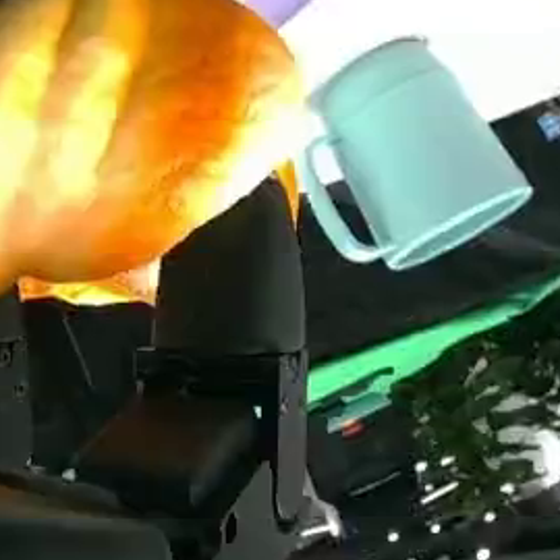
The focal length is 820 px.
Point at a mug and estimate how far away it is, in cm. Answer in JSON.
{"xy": [430, 173], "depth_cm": 38.1}
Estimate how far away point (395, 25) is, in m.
0.382
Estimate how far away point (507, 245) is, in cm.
95.3
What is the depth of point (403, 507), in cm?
324.3
